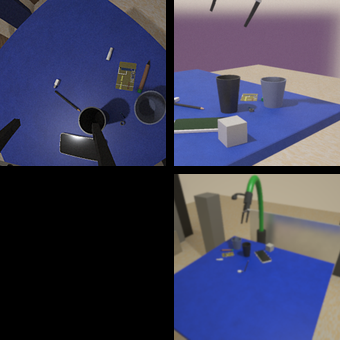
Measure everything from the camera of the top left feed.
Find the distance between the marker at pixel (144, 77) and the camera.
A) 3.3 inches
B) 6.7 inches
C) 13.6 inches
C) 13.6 inches
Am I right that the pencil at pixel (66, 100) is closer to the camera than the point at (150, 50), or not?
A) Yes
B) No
B) No
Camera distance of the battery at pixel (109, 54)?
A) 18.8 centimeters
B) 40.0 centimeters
B) 40.0 centimeters
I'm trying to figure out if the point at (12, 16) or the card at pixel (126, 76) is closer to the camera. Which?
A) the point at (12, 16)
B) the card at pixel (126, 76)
B) the card at pixel (126, 76)
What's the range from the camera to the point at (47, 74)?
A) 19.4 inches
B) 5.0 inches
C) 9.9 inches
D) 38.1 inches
A) 19.4 inches
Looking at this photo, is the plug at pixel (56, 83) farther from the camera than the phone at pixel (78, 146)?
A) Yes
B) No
A) Yes
